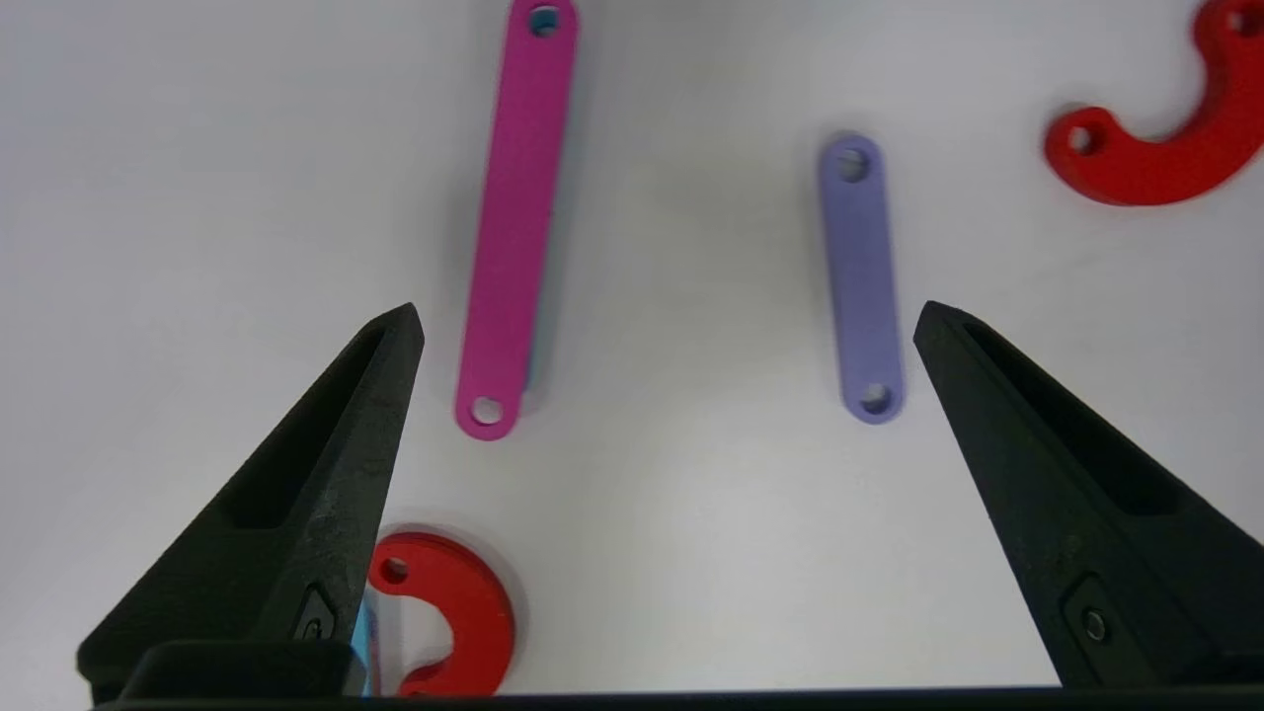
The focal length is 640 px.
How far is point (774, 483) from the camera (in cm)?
21.0
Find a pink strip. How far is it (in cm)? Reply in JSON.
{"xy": [537, 62], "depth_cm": 17.6}
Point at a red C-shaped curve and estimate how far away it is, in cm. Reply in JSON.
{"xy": [1126, 171], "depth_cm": 18.6}
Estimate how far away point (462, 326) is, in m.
0.20
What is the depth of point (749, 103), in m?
0.19
